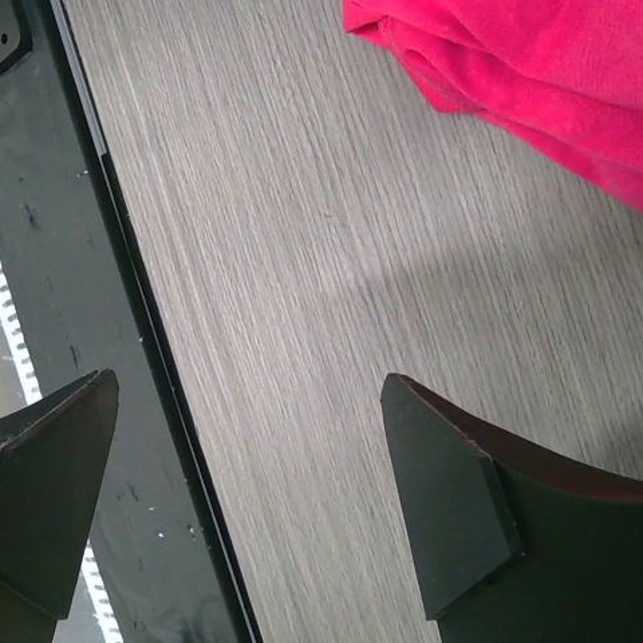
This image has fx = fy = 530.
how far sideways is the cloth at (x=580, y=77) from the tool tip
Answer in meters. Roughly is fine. Roughly 0.10 meters to the right for the cloth at (x=580, y=77).
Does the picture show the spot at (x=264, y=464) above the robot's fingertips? No.
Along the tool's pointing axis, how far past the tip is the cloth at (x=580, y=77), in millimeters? Close to 70 millimeters.
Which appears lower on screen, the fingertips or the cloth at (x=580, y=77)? In the image, the fingertips appear lower than the cloth at (x=580, y=77).
